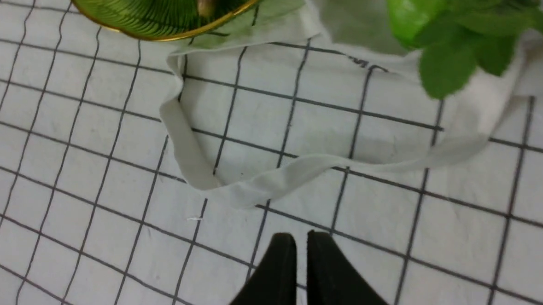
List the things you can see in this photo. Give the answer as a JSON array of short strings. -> ["white surface with a dark grid pattern", "white strip of cloth or ribbon", "green leafy item", "green bowl or dish with a gold rim", "black gripper tips"]
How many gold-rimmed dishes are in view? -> There is one gold-rimmed dish in view.
Hey, which is nearer the camera, the point at <259, 162> or the point at <411, 6>? -> the point at <411, 6>
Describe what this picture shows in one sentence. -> Black gripper tips point at a white surface with dark grid lines, where a white strip lies in a loose curve between a green, gold-rimmed dish and a green leafy item.
